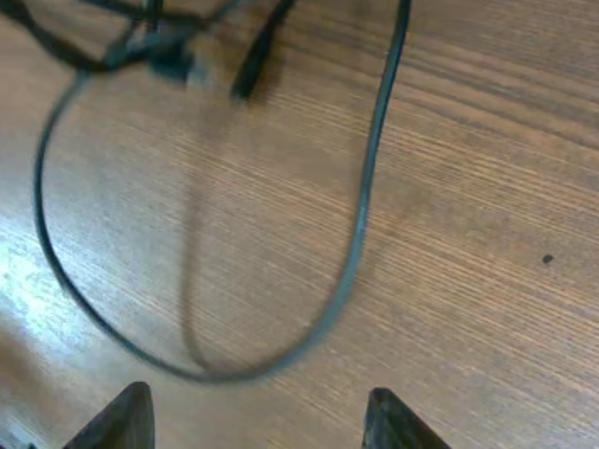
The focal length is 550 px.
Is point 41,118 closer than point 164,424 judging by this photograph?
No

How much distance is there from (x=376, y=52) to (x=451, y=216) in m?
0.100

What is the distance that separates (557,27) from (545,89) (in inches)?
1.26

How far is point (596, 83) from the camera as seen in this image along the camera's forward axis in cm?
26.9

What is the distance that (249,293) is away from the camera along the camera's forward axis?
32.1 cm

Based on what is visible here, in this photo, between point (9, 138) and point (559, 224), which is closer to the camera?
point (559, 224)

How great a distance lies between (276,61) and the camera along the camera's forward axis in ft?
1.073

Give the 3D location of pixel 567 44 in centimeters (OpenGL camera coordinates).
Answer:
(13.1, 8.9, -27.4)

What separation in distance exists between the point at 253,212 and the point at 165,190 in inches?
2.53

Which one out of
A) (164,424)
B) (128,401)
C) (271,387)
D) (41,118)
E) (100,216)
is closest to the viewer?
(128,401)

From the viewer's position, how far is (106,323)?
1.161 feet

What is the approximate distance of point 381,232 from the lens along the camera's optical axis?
298 millimetres

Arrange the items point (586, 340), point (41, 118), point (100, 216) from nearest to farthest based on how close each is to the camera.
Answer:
point (586, 340), point (100, 216), point (41, 118)

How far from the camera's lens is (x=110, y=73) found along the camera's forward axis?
0.370 metres

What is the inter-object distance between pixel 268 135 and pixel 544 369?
0.624 ft

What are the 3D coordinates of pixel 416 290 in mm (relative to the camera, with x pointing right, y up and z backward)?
(60, -34, -289)

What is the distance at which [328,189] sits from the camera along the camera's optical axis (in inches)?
12.20

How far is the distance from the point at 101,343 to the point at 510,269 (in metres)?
0.253

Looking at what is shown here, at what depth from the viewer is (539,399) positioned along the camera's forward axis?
266mm

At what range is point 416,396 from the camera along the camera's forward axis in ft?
0.936

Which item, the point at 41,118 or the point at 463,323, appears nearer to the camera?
the point at 463,323

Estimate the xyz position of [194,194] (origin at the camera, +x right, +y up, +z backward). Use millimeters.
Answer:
(-66, 19, -340)

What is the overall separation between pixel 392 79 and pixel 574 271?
0.133 metres
